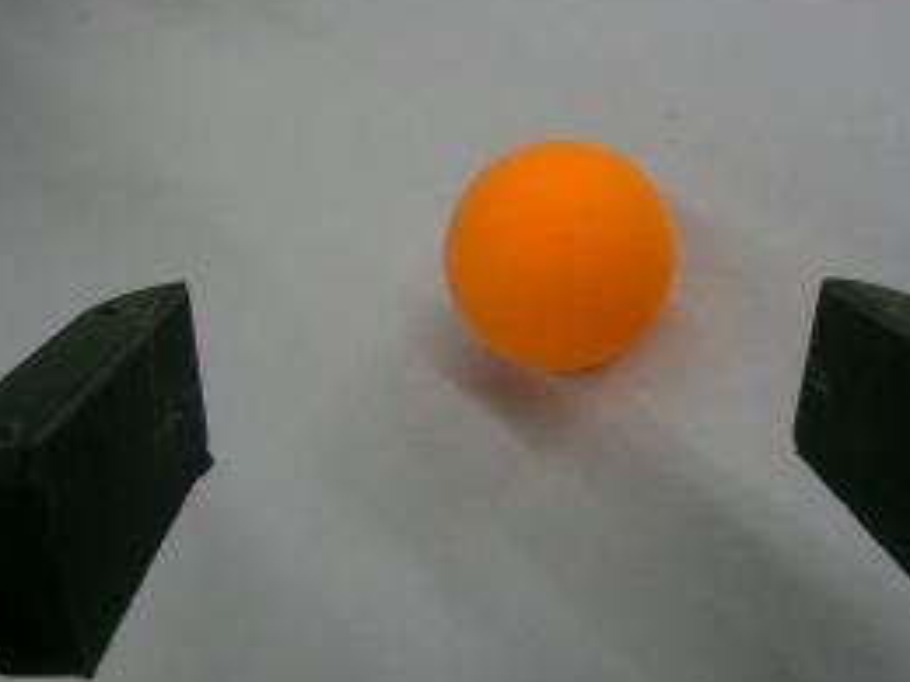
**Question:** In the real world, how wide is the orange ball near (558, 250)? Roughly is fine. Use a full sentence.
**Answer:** The real width of the orange ball near (558, 250) is roughly 4 cm.

